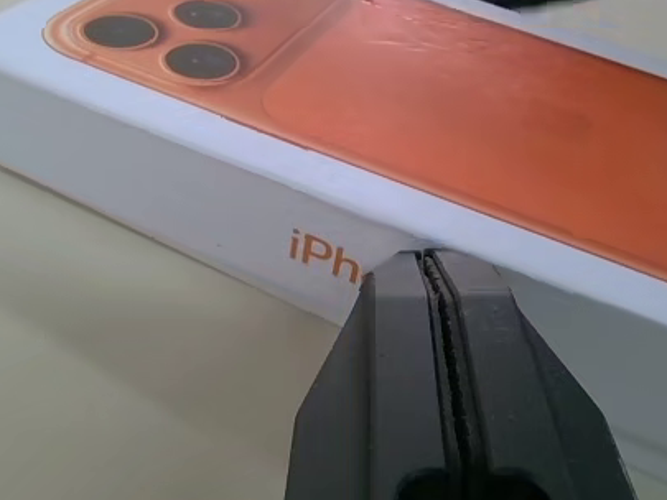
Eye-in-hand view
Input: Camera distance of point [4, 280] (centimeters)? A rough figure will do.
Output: 13
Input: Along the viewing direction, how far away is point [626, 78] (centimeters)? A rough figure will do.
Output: 15
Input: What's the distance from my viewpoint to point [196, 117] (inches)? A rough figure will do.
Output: 5
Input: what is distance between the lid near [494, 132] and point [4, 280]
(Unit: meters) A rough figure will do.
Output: 0.10
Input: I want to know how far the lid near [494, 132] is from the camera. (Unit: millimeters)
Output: 127
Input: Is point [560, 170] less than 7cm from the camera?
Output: Nope.
